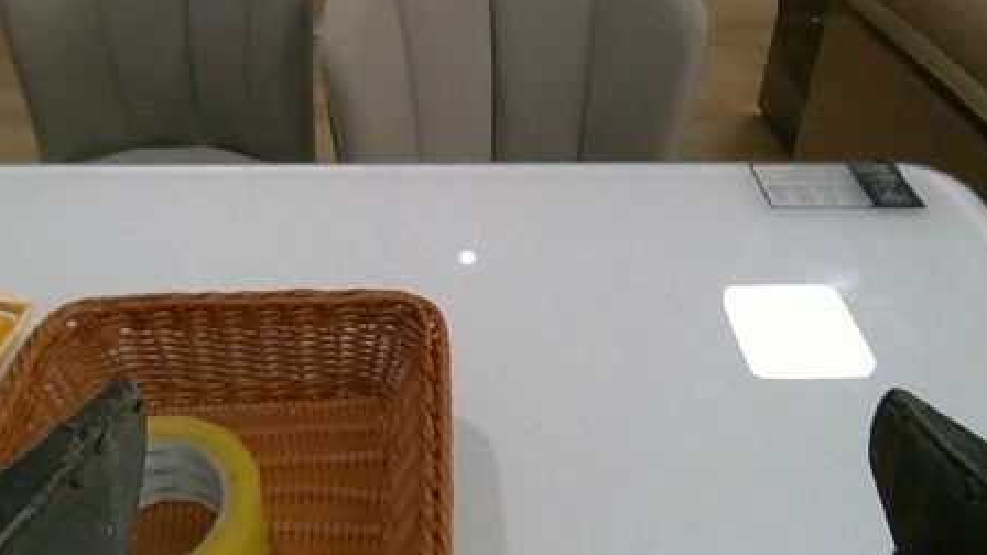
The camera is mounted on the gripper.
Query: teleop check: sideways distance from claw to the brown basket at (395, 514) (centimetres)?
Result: 3.1 centimetres left, roughly.
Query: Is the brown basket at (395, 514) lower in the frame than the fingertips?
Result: Yes.
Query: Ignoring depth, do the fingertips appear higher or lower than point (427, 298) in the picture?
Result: The fingertips are lower in the picture.
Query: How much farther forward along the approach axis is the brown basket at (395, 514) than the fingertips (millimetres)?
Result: About 248 millimetres along the axis.
